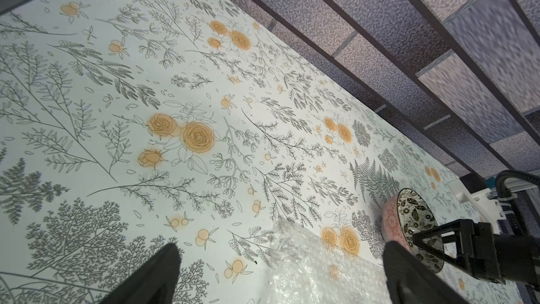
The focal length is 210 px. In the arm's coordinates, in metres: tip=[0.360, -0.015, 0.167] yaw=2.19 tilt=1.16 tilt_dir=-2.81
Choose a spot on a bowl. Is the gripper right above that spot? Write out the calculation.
Bowl: pixel (410, 221)
Where the gripper would land: (194, 271)
Gap right in the picture ≈ 0.359 m
Gap up in the picture ≈ 0.078 m
Picture right, in the arm's axes = (cos(yaw), sin(yaw)) = (cos(2.19), sin(2.19)) = (-0.580, 0.814)
Picture up, in the arm's axes = (-sin(yaw), cos(yaw)) = (-0.814, -0.580)
Move = gap right × picture right + gap up × picture up = 0.359 × (-0.580, 0.814) + 0.078 × (-0.814, -0.580) = (-0.272, 0.247) m
New position = tip + move = (0.360, -0.015) + (-0.272, 0.247) = (0.088, 0.232) m
Length of the move = √((-0.272)² + 0.247²) = 0.367 m
Lined up (within 0.02 m)? 0.367 ≥ 0.02, so no
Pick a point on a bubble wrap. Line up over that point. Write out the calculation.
Bubble wrap: pixel (316, 270)
Where the gripper would land: (194, 271)
Gap right in the picture ≈ 0.150 m
Gap up in the picture ≈ 0.004 m
Picture right, in the arm's axes = (cos(yaw), sin(yaw)) = (cos(2.19), sin(2.19)) = (-0.580, 0.814)
Picture up, in the arm's axes = (-sin(yaw), cos(yaw)) = (-0.814, -0.580)
Move = gap right × picture right + gap up × picture up = 0.150 × (-0.580, 0.814) + 0.004 × (-0.814, -0.580) = (-0.090, 0.120) m
New position = tip + move = (0.360, -0.015) + (-0.090, 0.120) = (0.270, 0.105) m
Length of the move = √((-0.090)² + 0.120²) = 0.150 m
Lined up before the move (within 0.02 m)? 0.150 ≥ 0.02, so no
